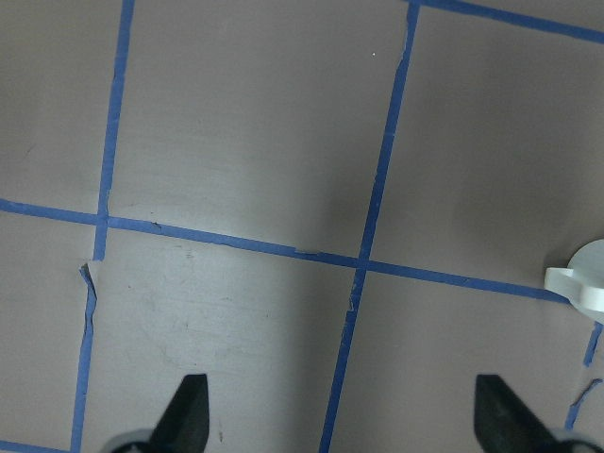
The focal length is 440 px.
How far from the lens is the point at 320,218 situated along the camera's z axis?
15.74 inches

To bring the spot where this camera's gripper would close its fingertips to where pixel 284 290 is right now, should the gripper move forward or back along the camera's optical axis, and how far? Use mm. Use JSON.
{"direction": "forward", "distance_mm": 248}

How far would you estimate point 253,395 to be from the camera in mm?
423

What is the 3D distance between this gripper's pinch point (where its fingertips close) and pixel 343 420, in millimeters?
302

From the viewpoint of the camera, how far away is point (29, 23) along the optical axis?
1.205 ft

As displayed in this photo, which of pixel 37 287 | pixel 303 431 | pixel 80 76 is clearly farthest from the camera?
pixel 303 431

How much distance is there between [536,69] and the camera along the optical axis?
15.23 inches

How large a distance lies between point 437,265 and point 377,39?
211 millimetres

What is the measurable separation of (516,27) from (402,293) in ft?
0.842

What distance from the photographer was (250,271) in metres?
0.405

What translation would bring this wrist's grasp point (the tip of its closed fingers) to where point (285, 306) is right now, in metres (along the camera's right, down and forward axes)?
(-0.030, 0.016, 0.251)

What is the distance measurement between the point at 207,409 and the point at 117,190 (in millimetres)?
295

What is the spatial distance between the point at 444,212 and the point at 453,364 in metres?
0.150

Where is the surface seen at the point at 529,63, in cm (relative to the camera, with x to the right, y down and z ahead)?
(19.9, -14.6, 38.6)

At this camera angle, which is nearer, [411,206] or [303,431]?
[411,206]

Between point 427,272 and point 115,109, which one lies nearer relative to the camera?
point 115,109

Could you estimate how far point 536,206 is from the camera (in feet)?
1.330

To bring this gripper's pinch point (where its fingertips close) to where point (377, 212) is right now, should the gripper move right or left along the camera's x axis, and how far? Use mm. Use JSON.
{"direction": "right", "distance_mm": 55}

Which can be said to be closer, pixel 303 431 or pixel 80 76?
pixel 80 76

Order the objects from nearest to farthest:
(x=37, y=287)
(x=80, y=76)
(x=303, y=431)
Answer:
(x=80, y=76)
(x=37, y=287)
(x=303, y=431)

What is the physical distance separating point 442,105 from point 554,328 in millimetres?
242

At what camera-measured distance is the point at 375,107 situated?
38.7cm

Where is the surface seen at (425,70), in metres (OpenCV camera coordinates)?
(0.106, -0.139, 0.384)

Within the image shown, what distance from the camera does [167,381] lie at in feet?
1.372

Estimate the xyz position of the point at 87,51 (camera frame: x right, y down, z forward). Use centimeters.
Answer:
(-18.5, -15.1, 37.2)

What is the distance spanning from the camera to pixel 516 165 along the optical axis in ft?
1.309

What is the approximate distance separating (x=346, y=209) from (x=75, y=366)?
0.970ft
